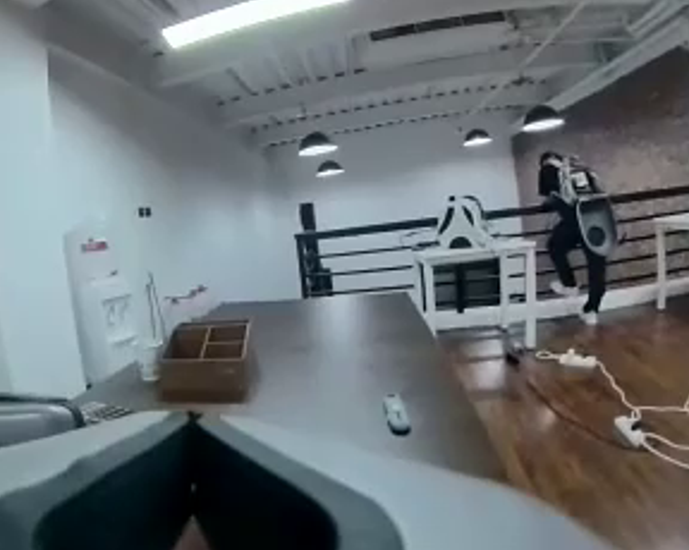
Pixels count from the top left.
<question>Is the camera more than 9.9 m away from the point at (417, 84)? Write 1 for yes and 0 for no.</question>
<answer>0</answer>
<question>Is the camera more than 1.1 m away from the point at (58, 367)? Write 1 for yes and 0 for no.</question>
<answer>1</answer>
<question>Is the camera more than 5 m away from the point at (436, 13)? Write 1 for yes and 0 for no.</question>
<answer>0</answer>
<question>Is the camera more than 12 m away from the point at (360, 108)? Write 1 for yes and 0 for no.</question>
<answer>0</answer>
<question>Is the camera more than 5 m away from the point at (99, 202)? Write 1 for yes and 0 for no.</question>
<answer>0</answer>
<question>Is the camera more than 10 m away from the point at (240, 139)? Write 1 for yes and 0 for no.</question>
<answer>0</answer>
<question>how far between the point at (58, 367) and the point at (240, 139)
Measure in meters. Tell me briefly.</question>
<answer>I'd say 4.45 m.</answer>
